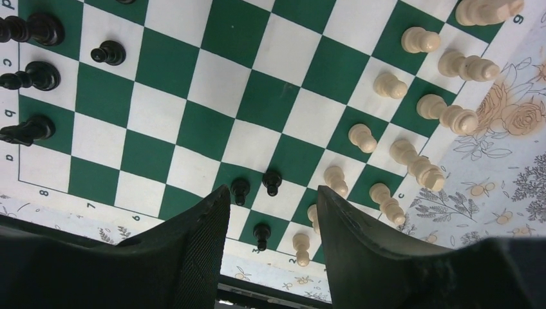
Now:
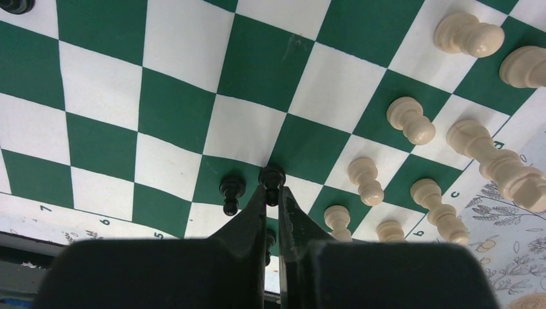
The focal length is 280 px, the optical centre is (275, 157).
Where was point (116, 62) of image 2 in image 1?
[169, 96]
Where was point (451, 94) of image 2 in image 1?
[389, 122]
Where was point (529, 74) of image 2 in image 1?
[430, 110]
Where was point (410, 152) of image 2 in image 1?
[366, 163]
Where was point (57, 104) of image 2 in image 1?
[122, 123]
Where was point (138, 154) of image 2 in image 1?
[173, 161]
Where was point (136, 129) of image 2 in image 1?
[174, 142]
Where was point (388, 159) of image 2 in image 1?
[352, 167]
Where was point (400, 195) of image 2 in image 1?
[362, 196]
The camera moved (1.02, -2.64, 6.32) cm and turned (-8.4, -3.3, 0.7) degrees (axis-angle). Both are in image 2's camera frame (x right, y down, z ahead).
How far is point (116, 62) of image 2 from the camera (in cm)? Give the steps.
In image 1: (169, 96)
Lens distortion: small
Corrected for the turn = (169, 96) rotated by (8.4, 3.3, -0.7) degrees = (182, 54)
Parallax in x = 182 - 116 = 66 px
Pixels from centre = 182 - 275 = -93 px
Depth = (focal length * move right - pixels from centre * move ahead) / parallax = (280 * 1.02 - (-93) * 6.32) / 66 = (285.6 - (-587.76)) / 66 = 873.36 / 66 = 13.2 cm
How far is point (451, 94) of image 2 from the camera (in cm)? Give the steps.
In image 1: (389, 122)
Lens distortion: small
Corrected for the turn = (389, 122) rotated by (8.4, 3.3, -0.7) degrees = (411, 76)
Parallax in x = 411 - 451 = -40 px
Pixels from centre = 411 - 275 = 136 px
Depth = (focal length * move right - pixels from centre * move ahead) / parallax = (280 * 1.02 - 136 * 6.32) / (-40) = (285.6 - 859.52) / (-40) = -573.92 / (-40) = 14.3 cm
